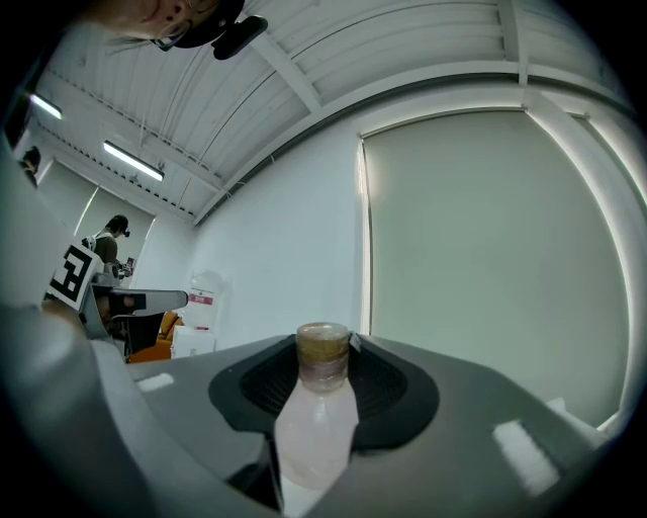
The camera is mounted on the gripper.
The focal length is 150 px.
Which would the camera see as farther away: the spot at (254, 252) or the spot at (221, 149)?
The spot at (221, 149).
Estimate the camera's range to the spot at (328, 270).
~63.8 cm.
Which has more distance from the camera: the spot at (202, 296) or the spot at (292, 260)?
The spot at (202, 296).
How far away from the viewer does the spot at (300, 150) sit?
~131.0 cm.
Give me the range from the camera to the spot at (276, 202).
~113.1 cm.
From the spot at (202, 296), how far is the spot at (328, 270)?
~103.4 cm.
